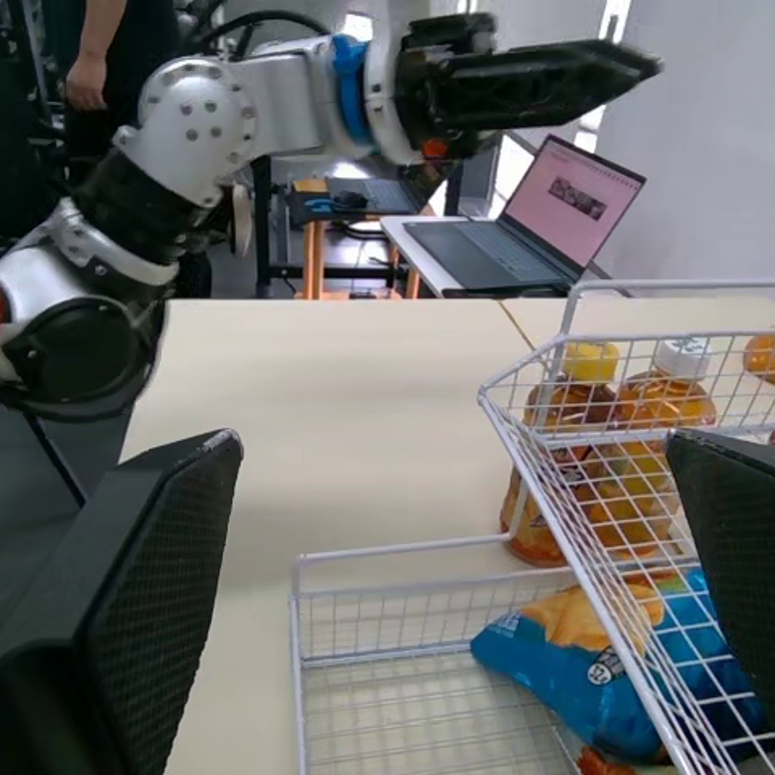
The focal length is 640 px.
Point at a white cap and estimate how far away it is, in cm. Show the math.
Pixel: (685, 356)
Opposite edges: (653, 359), (707, 359)
Size in pixels = 707 − 653 = 54 px
Actual size ≈ 3.0 cm
Depth = focal length × actual size / size in pixels = 640 × 3.0 / 54 = 35.6 cm
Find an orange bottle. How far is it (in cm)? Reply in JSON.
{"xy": [580, 364], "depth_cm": 36.2}
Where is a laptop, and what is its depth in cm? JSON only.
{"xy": [573, 194], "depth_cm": 124.0}
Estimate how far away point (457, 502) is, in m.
0.462
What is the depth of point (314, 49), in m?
0.314
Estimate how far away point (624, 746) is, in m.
0.246
